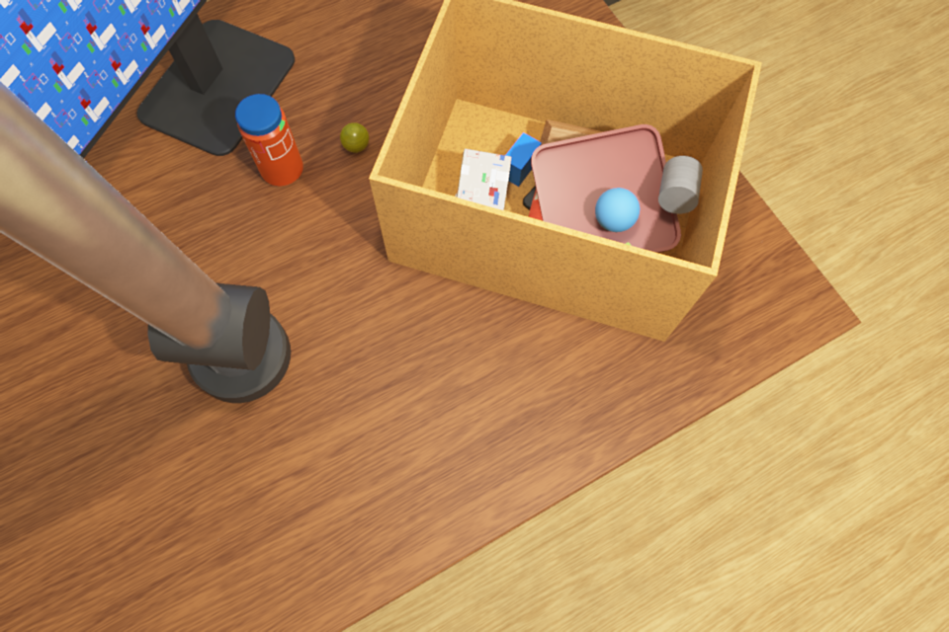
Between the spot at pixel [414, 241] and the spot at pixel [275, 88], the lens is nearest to the spot at pixel [414, 241].
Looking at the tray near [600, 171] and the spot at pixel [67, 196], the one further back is the tray near [600, 171].
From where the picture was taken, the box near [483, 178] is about ninety-nine centimetres away.
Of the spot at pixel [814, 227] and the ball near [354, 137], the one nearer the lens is the ball near [354, 137].
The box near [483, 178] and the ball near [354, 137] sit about twenty-one centimetres from each other.
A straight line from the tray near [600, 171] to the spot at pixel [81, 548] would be eighty-one centimetres long.
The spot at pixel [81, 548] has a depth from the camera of eighty-eight centimetres.
